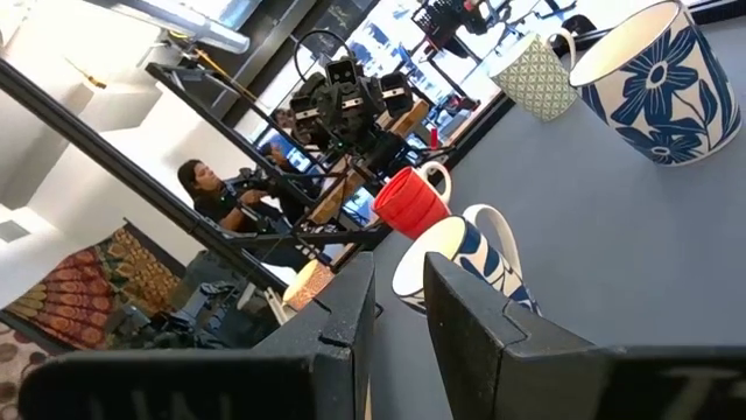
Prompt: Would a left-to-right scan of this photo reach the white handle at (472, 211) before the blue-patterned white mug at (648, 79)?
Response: yes

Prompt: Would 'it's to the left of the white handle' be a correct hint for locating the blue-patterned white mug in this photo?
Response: no

